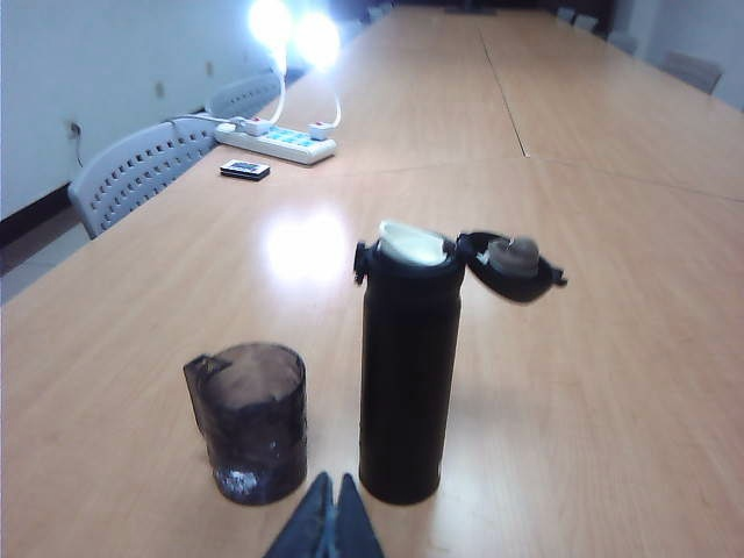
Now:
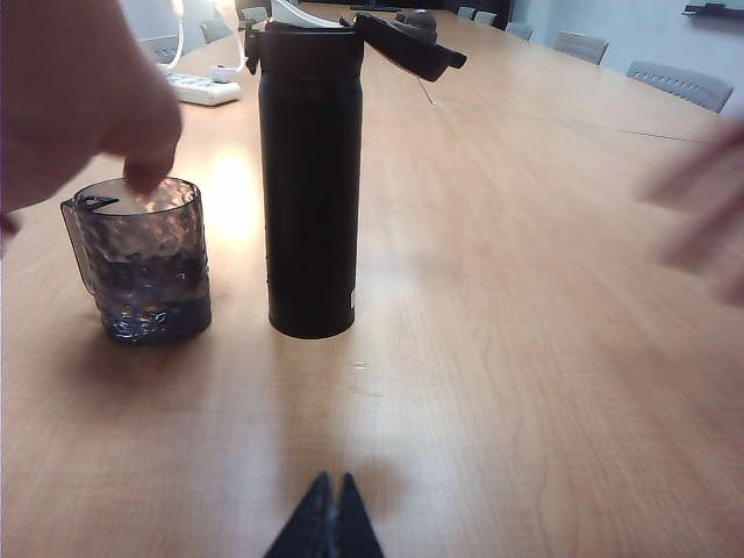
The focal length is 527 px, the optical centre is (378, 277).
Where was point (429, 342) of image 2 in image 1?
[513, 521]
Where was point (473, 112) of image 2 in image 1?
[569, 171]
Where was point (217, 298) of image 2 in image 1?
[312, 440]
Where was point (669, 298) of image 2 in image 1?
out of view
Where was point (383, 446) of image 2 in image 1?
out of view
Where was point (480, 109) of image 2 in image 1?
[577, 167]
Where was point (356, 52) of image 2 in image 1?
[456, 277]
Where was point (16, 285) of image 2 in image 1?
[140, 411]
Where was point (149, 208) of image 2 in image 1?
[258, 375]
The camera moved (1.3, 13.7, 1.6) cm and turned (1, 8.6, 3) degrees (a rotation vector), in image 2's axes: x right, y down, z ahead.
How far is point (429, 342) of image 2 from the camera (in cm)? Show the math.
Same point in image 1: (513, 521)
Lens distortion: small
Without the rotation = (513, 521) rotated by (-1, -8.6, -3) degrees = (444, 520)
Disparity in y = 520 - 342 = 178 px
Pixels from centre = 520 - 277 = 243 px
Depth = (focal length * move down - pixels from centre * move ahead) / disparity = (527 * 13.7 - 243 * 1.6) / 178 = (7219.9 - 388.8) / 178 = 6831.1 / 178 = 38.4 cm
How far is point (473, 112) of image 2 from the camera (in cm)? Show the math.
Same point in image 1: (569, 171)
Lens distortion: small
Without the rotation = (569, 171) rotated by (-1, -8.6, -3) degrees = (478, 177)
Disparity in y = 177 - 112 = 65 px
Pixels from centre = 177 - 277 = -100 px
Depth = (focal length * move down - pixels from centre * move ahead) / disparity = (527 * 13.7 - (-100) * 1.6) / 65 = (7219.9 - (-160)) / 65 = 7379.9 / 65 = 113.5 cm
